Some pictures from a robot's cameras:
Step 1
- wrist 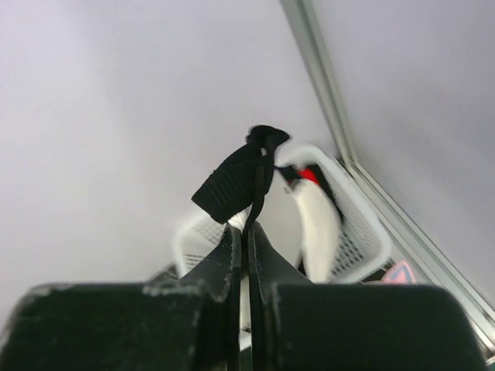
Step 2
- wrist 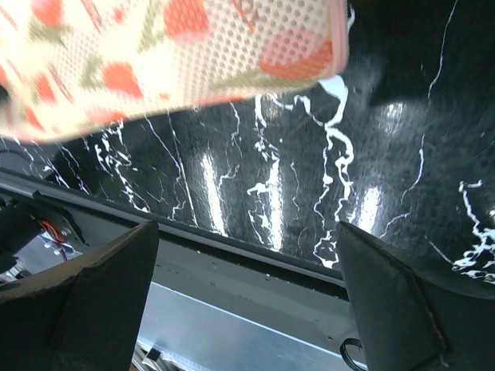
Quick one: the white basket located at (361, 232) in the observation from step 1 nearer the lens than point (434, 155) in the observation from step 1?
no

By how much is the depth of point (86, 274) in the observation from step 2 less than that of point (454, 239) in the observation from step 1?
38.0 cm

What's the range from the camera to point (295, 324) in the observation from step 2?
around 37.5 cm

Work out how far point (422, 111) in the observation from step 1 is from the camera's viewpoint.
around 32.7 cm

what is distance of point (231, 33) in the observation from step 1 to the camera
around 40.9 cm

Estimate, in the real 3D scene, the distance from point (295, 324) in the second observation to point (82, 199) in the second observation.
around 31.3 cm

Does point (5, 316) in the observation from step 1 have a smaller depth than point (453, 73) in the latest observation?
no

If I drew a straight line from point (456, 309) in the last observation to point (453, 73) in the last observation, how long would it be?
around 13.0 cm

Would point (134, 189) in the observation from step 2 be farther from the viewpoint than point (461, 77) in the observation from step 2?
yes

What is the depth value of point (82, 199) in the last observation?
around 40.6 cm

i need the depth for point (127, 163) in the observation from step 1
around 48.6 cm

